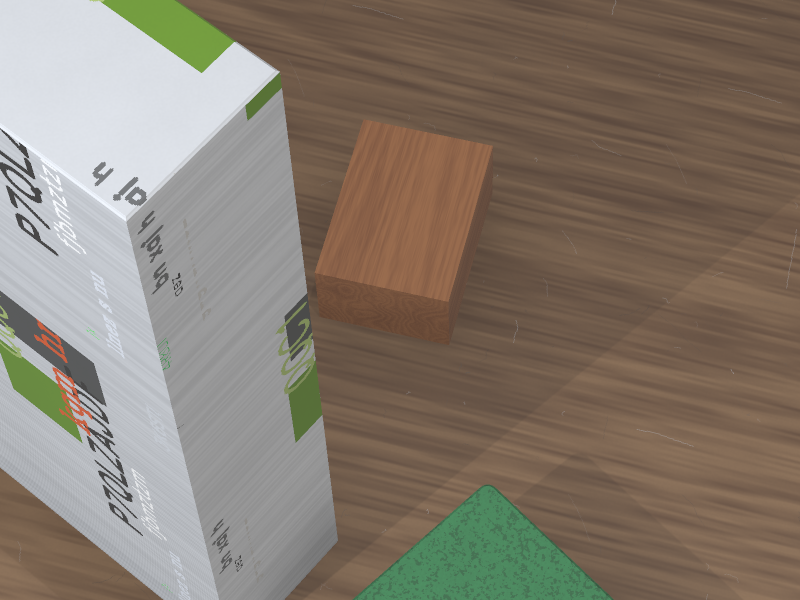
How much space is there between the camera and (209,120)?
0.591m

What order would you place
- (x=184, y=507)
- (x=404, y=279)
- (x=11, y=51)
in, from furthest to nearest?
(x=404, y=279), (x=184, y=507), (x=11, y=51)

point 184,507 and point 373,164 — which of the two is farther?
point 373,164

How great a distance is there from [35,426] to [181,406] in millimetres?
134

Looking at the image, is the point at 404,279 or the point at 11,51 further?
the point at 404,279

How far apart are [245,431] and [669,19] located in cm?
32.2

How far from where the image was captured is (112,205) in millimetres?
580

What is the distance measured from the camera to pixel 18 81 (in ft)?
1.963

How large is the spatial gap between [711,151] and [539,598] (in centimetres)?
21.4

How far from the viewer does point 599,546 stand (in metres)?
0.853

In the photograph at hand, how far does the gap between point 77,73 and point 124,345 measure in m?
0.088

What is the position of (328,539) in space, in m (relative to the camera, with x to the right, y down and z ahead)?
(-0.025, 0.084, 0.846)

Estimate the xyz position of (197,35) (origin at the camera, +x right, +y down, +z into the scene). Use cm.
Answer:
(-5.1, -6.6, 60.4)

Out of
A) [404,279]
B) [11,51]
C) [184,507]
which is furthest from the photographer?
[404,279]

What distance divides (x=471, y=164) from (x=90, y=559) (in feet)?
0.656

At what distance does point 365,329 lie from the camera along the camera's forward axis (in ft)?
2.944

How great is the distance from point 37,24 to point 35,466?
0.859ft

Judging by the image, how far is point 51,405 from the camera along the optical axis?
0.756m

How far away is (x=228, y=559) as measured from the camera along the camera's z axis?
77.5 centimetres

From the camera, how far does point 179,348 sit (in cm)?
64.7

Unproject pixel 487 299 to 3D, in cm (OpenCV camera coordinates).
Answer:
(3.3, 0.0, 90.2)

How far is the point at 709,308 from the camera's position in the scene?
0.898 meters
